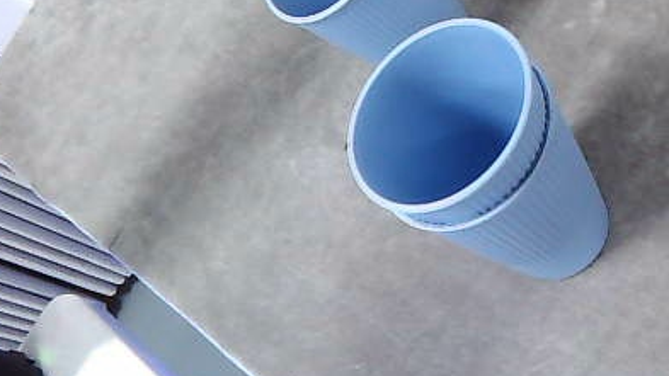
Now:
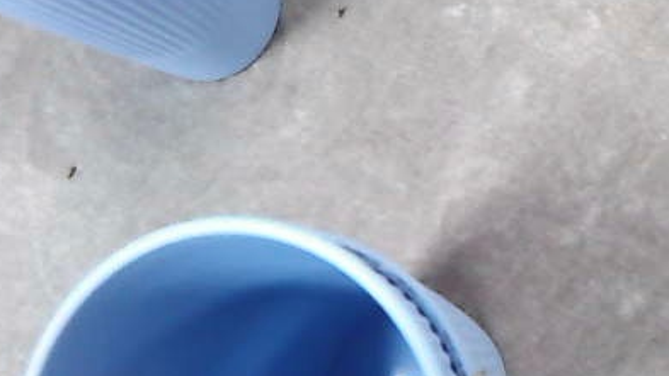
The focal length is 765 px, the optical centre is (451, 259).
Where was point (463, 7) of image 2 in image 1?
[575, 22]
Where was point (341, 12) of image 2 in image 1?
hidden
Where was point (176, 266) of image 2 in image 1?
[407, 78]
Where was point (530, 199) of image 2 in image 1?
[612, 120]
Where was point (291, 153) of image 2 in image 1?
hidden
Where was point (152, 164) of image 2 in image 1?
hidden
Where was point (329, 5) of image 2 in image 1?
hidden
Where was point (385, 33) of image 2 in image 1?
[529, 43]
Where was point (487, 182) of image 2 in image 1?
[587, 114]
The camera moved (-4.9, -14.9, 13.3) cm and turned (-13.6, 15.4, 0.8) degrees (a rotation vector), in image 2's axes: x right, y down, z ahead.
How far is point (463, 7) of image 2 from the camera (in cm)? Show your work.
In image 1: (575, 22)
Lens distortion: small
Corrected for the turn = (575, 22) rotated by (13.6, -15.4, -0.8) degrees = (364, -196)
Shift in y = -196 − 7 = -203 px
Pixels from centre = -196 − 259 = -455 px
Depth = (focal length × move down − pixels from centre × move ahead) ÷ shift = (765 × (-14.9) − (-455) × 13.3) ÷ (-203) = (-11398.5 − (-6051.5)) ÷ (-203) = -5347 ÷ (-203) = 26.3 cm
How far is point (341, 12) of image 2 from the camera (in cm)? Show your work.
In image 1: hidden, so can't triangulate
Estimated depth ≈ 27.6 cm
